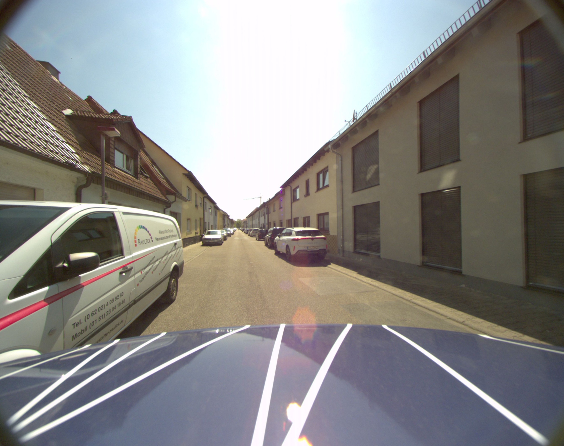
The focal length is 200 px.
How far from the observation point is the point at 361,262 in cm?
891

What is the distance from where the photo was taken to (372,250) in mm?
8281

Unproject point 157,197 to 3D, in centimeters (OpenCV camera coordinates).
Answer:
(-680, -151, 1075)

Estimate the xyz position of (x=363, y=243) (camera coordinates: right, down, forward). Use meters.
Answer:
(3.63, 0.83, 8.99)

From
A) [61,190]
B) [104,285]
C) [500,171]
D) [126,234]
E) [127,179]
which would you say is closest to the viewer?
[104,285]

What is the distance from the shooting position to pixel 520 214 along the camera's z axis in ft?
12.9

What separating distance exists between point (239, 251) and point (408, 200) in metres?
10.7

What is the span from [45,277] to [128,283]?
3.52 ft

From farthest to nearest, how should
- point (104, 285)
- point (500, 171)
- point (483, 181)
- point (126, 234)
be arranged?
1. point (483, 181)
2. point (500, 171)
3. point (126, 234)
4. point (104, 285)

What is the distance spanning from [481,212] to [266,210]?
114ft

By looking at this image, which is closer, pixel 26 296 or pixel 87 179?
pixel 26 296

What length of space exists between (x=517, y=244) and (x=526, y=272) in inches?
22.1

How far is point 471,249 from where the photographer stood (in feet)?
15.6

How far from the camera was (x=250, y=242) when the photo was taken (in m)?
21.7

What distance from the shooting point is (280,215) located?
2592cm

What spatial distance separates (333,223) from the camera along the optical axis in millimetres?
11562

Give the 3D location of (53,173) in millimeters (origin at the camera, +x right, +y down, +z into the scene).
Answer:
(-5316, -1207, 4586)

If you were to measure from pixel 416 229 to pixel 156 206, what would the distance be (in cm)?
1215

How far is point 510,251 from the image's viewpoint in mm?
4060

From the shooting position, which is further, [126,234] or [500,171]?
[500,171]

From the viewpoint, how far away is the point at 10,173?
392 cm

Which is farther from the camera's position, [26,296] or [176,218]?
[176,218]

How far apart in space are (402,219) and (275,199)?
21236 mm
